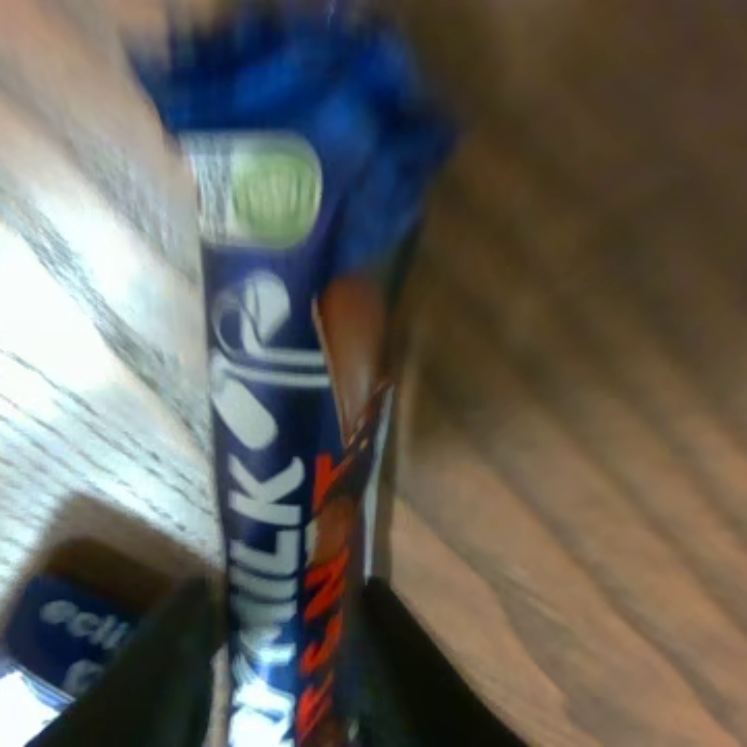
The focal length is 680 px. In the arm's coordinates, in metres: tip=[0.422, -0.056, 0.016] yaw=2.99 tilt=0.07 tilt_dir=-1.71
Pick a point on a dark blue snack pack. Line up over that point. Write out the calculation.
Dark blue snack pack: pixel (306, 125)
Where the gripper would land: (270, 602)
Gap right in the picture ~ 0.003 m
Gap up in the picture ~ 0.064 m
Picture right, in the arm's axes = (cos(yaw), sin(yaw)) = (cos(2.99), sin(2.99)) = (-0.989, 0.151)
Picture up, in the arm's axes = (-sin(yaw), cos(yaw)) = (-0.151, -0.989)
Move = gap right * picture right + gap up * picture up = 0.003 * (-0.989, 0.151) + 0.064 * (-0.151, -0.989) = (-0.013, -0.063) m
New position = tip + move = (0.422, -0.056) + (-0.013, -0.063) = (0.409, -0.119) m
Distance to move = sqrt((-0.013)**2 + (-0.063)**2) = 0.064 m
Lined up already (within 0.02 m)? 0.064 >= 0.02, so no
